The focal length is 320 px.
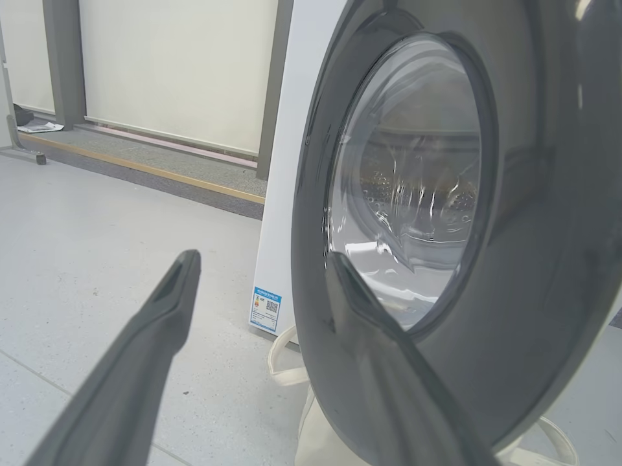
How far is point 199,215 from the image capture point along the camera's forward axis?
1278mm

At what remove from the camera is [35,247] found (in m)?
0.859

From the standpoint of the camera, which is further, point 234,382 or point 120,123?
point 120,123

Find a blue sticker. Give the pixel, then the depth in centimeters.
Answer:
(265,310), 71.3 centimeters

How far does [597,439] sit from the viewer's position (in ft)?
2.343

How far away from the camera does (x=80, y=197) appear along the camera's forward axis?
1.201 metres

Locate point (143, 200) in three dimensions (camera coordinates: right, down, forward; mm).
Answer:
(-726, -140, 1304)

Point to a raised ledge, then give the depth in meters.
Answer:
(153, 167), 1.391 meters

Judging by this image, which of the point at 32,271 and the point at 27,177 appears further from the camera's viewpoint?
the point at 27,177

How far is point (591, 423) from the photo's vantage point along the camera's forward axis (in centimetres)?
74.9

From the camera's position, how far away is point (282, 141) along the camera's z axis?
0.554 m

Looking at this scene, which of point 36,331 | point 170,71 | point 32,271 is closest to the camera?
point 36,331

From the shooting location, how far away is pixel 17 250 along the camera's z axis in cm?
82.4

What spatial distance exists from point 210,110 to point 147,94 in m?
0.393

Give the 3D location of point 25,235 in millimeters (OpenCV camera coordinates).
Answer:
(-901, 11, 892)

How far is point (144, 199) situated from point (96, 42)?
3.317 ft

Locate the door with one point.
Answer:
(559, 226)

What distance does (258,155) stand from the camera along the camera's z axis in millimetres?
1592

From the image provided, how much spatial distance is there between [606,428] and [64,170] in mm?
2134

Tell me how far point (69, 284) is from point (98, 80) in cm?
145.3
